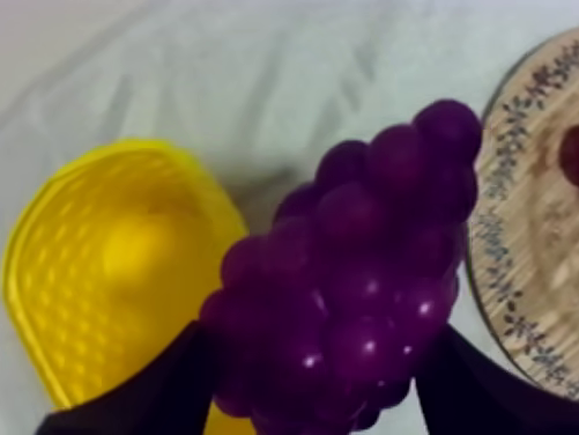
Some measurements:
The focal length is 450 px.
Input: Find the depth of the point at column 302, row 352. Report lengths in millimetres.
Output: 103 mm
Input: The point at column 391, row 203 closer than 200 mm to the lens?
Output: yes
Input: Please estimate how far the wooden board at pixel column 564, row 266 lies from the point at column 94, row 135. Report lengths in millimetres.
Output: 429 mm
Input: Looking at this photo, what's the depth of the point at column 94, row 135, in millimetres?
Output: 393 mm
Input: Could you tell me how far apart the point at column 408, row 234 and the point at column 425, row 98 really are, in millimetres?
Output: 254 mm
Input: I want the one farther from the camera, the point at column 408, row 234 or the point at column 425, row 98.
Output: the point at column 425, row 98
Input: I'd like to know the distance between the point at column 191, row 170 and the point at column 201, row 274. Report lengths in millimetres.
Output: 125 mm
